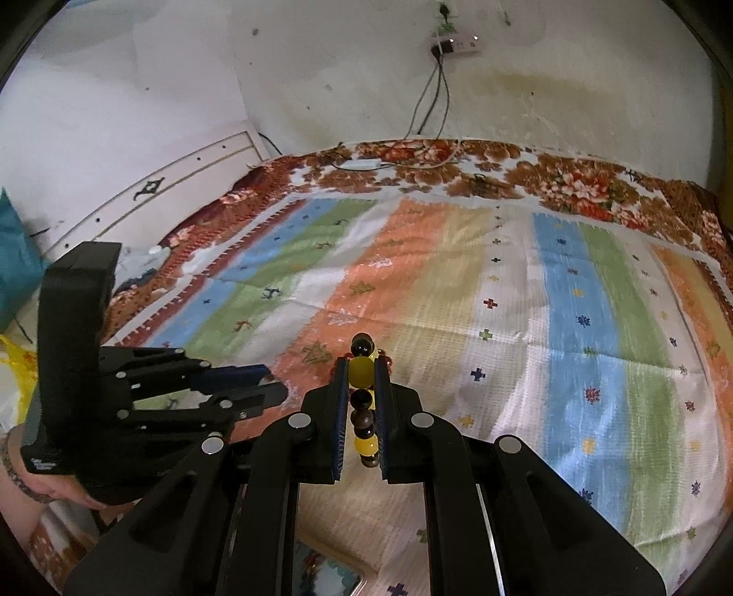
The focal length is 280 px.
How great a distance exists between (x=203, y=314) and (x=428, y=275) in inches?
15.37

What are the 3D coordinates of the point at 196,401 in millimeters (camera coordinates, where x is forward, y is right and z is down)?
(292, -212, 127)

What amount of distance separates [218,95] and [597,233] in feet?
4.908

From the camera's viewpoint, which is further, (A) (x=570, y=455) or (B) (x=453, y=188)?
(B) (x=453, y=188)

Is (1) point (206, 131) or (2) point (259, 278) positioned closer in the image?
(2) point (259, 278)

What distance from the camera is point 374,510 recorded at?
192mm

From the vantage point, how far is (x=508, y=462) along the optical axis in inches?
2.17

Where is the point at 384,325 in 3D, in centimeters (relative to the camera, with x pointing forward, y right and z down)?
(36.5, 2.5, 3.3)

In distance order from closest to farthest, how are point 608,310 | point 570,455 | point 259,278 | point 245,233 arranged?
1. point 570,455
2. point 608,310
3. point 259,278
4. point 245,233

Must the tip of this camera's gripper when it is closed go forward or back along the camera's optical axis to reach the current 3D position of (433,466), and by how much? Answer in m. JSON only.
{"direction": "back", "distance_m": 0.070}

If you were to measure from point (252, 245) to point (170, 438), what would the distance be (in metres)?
0.589

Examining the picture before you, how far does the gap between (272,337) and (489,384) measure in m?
0.284

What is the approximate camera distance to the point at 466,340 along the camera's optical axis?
320 millimetres

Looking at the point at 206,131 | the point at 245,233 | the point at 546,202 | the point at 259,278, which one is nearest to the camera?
the point at 259,278

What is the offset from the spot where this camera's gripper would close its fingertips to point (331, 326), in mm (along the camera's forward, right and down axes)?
(251, -47, -2)

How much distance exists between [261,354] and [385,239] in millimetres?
317

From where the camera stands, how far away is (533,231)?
1.597 feet

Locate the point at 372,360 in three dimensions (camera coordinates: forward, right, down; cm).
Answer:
(12.3, 0.3, 2.7)

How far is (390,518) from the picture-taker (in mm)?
184

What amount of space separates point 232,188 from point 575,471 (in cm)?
127.9

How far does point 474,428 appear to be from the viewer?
0.238 meters

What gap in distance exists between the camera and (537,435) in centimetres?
21.2

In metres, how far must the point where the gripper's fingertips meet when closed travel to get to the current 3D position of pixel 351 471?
0.154

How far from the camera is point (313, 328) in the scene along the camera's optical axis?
38.1 centimetres

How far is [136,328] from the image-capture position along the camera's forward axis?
0.435 meters

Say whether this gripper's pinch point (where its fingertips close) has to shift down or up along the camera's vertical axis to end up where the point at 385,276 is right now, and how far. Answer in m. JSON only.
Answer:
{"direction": "up", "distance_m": 0.074}
